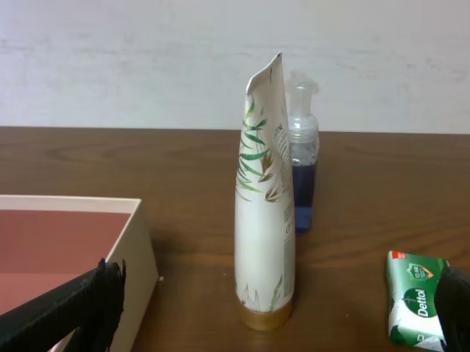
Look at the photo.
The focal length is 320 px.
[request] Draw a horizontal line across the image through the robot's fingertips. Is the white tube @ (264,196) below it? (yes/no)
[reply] no
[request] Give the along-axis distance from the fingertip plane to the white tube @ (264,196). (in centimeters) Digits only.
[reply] 10.4
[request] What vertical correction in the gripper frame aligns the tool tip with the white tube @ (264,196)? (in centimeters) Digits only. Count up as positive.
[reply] -2.4
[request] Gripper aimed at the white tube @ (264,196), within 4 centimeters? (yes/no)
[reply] yes
